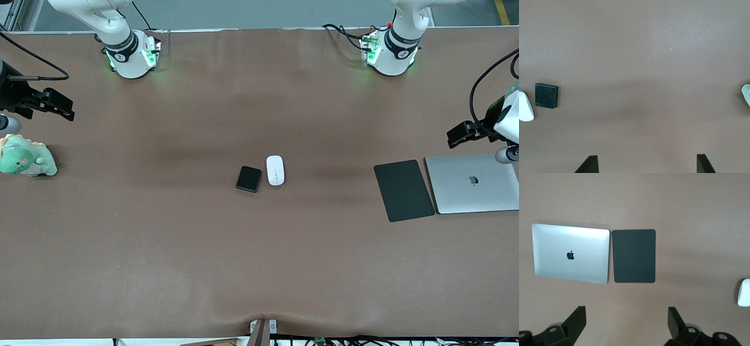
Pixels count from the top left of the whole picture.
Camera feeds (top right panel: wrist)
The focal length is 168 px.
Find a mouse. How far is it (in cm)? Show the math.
Location: (524, 107)
Endpoints: (526, 95), (526, 121)
Size in the image = 121 − 95 = 26 px
Real size ≈ 9.9 cm
Depth = focal length × real size / size in the image = 168 × 9.9 / 26 = 64.0 cm
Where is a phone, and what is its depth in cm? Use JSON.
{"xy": [546, 95], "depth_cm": 59.4}
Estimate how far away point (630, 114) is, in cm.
62.7
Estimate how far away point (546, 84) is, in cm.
59.8
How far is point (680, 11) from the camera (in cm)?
54.4
